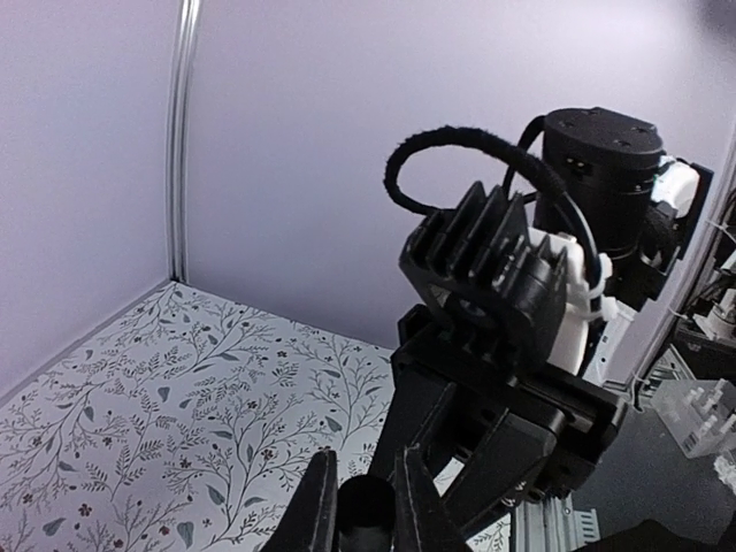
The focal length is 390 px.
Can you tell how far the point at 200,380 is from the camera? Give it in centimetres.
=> Maybe 54.2 centimetres.
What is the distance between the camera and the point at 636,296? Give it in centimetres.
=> Roughly 20.2 centimetres.
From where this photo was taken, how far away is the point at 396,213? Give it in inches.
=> Depth: 25.9 inches.
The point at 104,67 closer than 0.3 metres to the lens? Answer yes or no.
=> no
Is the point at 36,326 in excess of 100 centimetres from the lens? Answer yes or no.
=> no
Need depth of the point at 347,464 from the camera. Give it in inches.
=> Around 18.1 inches.
